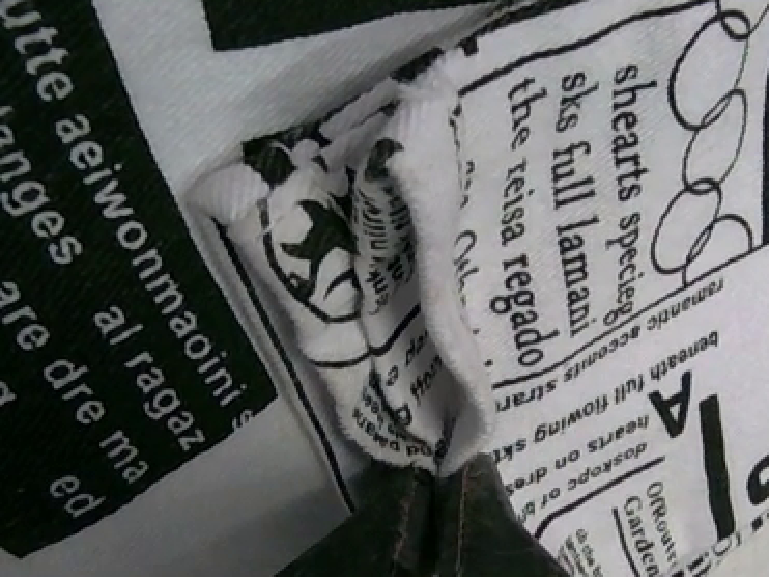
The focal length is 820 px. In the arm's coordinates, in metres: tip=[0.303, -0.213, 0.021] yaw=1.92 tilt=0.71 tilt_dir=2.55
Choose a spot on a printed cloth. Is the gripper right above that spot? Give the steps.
Printed cloth: at (359, 289)
Spot straight below the gripper: (448, 471)
Gap right in the image ≈ -0.018 m
Gap up in the image ≈ 0.042 m
Image right, in the arm's axes = (cos(yaw), sin(yaw)) = (cos(1.92), sin(1.92)) = (-0.342, 0.940)
Image up, in the arm's axes = (-sin(yaw), cos(yaw)) = (-0.940, -0.342)
Move = gap right · image right + gap up · image up = -0.018 · (-0.342, 0.940) + 0.042 · (-0.940, -0.342) = (-0.033, -0.031) m
New position = tip + move = (0.303, -0.213) + (-0.033, -0.031) = (0.270, -0.244) m
Length of the move = √((-0.033)² + (-0.031)²) = 0.045 m
Lined up (within 0.02 m)? 0.045 ≥ 0.02, so no
